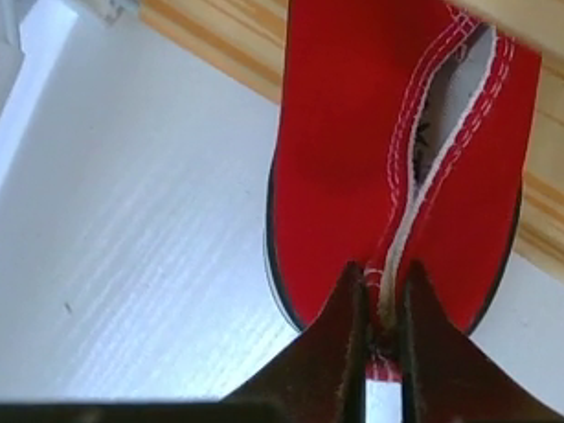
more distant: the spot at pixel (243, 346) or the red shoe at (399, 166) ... The spot at pixel (243, 346).
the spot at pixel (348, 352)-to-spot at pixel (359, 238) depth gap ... 65 millimeters.
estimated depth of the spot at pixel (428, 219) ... 150 millimeters.
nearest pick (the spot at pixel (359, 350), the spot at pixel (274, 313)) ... The spot at pixel (359, 350).
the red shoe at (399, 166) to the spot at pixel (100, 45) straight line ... 137 millimeters.
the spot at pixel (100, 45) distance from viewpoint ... 254 millimeters.
